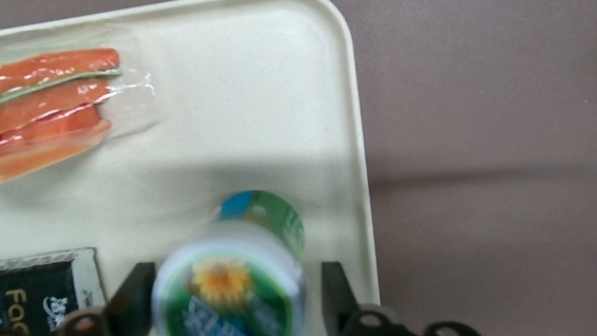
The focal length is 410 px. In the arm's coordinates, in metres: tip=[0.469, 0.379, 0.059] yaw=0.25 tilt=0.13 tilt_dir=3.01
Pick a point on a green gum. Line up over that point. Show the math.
Green gum: at (229, 315)
Where the gripper would land: (241, 275)
Gap right in the picture ~ -0.001 m
Gap up in the picture ~ -0.006 m
Picture right, in the arm's axes = (cos(yaw), sin(yaw)) = (cos(0.25), sin(0.25)) = (0.969, 0.247)
Picture up, in the arm's axes = (-sin(yaw), cos(yaw)) = (-0.247, 0.969)
Move = gap right * picture right + gap up * picture up = -0.001 * (0.969, 0.247) + (-0.006) * (-0.247, 0.969) = (0.001, -0.006) m
New position = tip + move = (0.469, 0.379) + (0.001, -0.006) = (0.470, 0.373) m
Distance to move = sqrt(0.001**2 + (-0.006)**2) = 0.006 m
Lined up before the move (within 0.02 m)? 0.006 < 0.02, so yes
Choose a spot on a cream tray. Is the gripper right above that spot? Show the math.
Cream tray: at (243, 84)
Where the gripper would land: (241, 275)
Gap right in the picture ~ -0.010 m
Gap up in the picture ~ 0.076 m
Picture right, in the arm's axes = (cos(yaw), sin(yaw)) = (cos(0.25), sin(0.25)) = (0.969, 0.247)
Picture up, in the arm's axes = (-sin(yaw), cos(yaw)) = (-0.247, 0.969)
Move = gap right * picture right + gap up * picture up = -0.010 * (0.969, 0.247) + 0.076 * (-0.247, 0.969) = (-0.028, 0.071) m
New position = tip + move = (0.469, 0.379) + (-0.028, 0.071) = (0.441, 0.450) m
Distance to move = sqrt((-0.028)**2 + 0.071**2) = 0.076 m
Lined up (within 0.02 m)? 0.076 >= 0.02, so no
